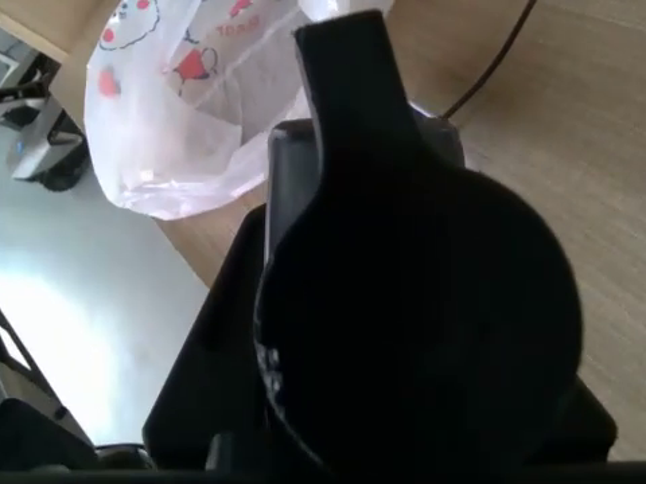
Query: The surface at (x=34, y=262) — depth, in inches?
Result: 76.3in.
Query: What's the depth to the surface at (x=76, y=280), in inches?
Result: 69.9in.
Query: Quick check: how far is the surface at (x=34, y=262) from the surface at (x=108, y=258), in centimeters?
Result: 49.8cm.
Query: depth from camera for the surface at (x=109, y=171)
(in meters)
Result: 0.408m.
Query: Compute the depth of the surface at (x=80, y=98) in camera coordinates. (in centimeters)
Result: 61.0cm.
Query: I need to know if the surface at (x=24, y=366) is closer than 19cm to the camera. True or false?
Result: False.
